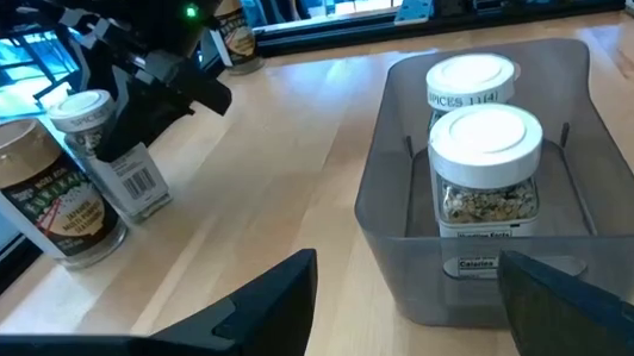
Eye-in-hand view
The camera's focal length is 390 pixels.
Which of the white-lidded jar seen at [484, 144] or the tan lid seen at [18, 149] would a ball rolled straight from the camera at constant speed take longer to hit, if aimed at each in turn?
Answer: the tan lid
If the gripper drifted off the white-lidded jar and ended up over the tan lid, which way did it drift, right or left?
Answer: left
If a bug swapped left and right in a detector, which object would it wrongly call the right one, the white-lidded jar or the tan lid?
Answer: the tan lid
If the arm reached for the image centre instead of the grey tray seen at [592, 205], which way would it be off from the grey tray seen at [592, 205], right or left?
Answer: left
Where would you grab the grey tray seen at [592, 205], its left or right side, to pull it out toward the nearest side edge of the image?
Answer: right
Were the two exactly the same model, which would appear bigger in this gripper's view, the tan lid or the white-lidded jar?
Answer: the white-lidded jar
